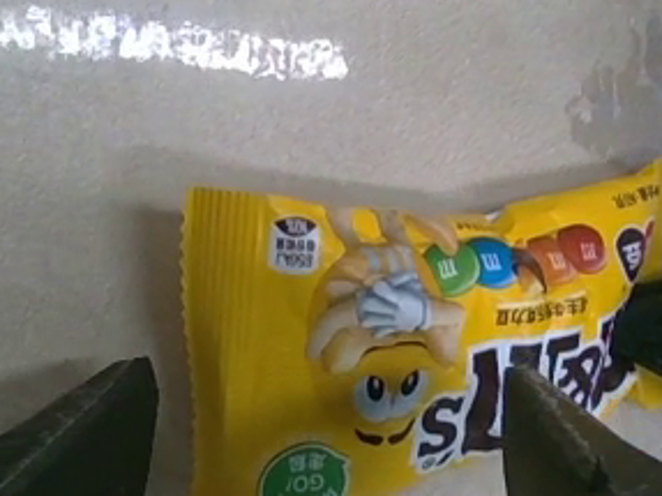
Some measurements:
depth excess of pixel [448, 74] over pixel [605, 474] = 9.7 centimeters.
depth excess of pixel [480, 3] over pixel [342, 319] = 4.1 centimeters.
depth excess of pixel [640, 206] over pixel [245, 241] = 5.5 centimeters.
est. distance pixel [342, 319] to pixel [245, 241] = 2.2 centimeters.
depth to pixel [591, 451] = 10.1 centimeters.
